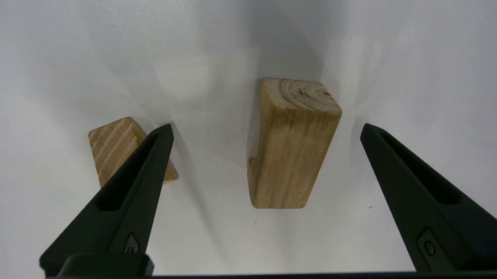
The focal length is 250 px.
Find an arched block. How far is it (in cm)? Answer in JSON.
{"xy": [292, 143], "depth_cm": 10.7}
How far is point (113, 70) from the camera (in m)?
0.110
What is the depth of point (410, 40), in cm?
11.7
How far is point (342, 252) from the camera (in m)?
0.237
